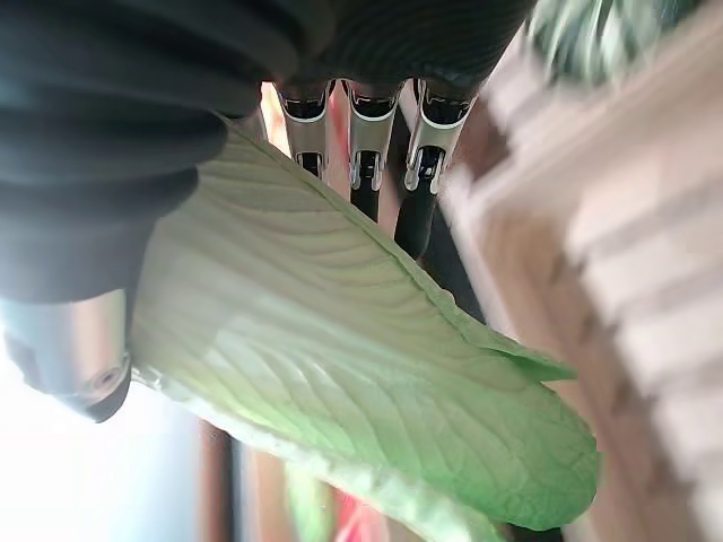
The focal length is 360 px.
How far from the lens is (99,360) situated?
82mm

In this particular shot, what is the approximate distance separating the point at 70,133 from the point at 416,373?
96 mm

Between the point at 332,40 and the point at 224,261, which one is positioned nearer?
the point at 332,40

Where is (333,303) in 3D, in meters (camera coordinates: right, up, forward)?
(-0.003, -0.004, 0.101)

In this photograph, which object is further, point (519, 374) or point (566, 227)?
point (566, 227)

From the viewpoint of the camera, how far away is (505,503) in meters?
0.142

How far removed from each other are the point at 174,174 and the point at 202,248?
0.087 feet

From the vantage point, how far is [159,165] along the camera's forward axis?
62 mm

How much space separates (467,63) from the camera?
3.25 inches

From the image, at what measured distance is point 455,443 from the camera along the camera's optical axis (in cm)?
11.4

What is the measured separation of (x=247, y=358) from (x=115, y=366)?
3.1 cm

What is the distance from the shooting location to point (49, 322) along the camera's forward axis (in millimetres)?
70

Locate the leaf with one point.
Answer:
[339, 373]

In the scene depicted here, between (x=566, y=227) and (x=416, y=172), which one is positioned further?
(x=566, y=227)

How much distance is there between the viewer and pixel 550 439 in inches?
4.32

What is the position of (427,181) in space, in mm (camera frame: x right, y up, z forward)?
(34, 43, 147)

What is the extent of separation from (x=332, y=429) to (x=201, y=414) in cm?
3.9

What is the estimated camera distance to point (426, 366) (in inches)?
4.28
